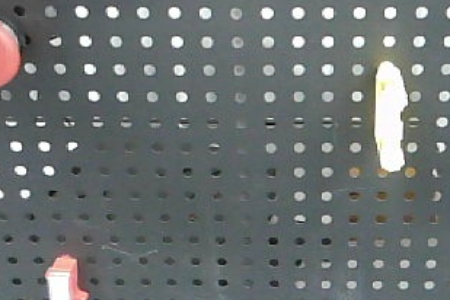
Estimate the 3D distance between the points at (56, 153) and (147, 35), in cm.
9.3
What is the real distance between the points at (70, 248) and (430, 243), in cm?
21.7
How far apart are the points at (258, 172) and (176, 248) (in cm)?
7.3
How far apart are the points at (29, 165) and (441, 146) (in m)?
0.235
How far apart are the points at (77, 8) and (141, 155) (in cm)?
8.8
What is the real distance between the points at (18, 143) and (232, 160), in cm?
12.1
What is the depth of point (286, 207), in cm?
41.7
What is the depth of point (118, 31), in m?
0.371
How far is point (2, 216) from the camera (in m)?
0.427
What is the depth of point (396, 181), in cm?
41.1
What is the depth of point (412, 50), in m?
0.374
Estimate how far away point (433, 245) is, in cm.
42.7
